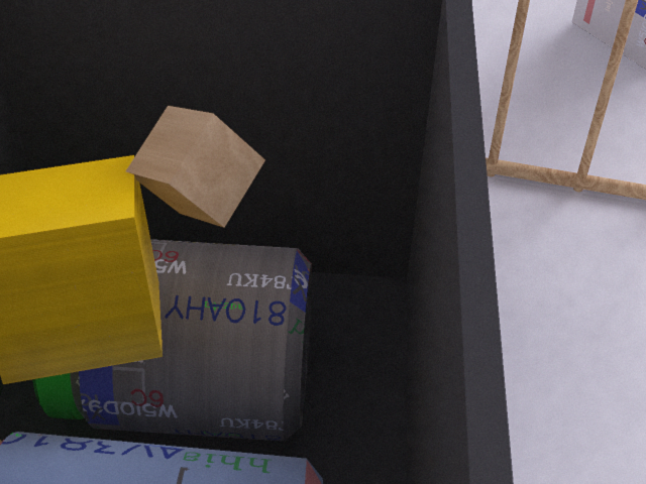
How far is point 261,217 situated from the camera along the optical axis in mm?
461

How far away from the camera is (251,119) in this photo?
1.374 ft

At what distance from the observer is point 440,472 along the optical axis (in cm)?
27.6

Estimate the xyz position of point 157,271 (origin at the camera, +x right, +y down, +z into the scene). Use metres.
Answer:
(-0.064, 0.012, 0.375)

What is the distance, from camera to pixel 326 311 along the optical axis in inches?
18.42

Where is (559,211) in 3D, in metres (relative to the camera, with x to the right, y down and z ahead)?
(0.129, -0.017, 0.526)

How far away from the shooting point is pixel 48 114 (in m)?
0.424

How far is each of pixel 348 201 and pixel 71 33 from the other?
14.4 centimetres

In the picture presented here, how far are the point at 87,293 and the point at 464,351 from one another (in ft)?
0.432

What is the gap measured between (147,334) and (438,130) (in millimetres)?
127

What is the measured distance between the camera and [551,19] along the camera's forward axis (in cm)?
66.1

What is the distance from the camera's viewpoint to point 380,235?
18.28 inches

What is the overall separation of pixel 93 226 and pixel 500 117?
0.278 m

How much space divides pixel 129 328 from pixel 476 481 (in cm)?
14.5

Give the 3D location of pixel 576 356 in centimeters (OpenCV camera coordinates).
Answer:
(12.0, 5.4, 45.6)

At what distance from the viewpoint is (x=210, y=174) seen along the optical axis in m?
0.324

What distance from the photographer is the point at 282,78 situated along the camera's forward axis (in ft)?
1.320

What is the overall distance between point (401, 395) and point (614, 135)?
0.237 metres
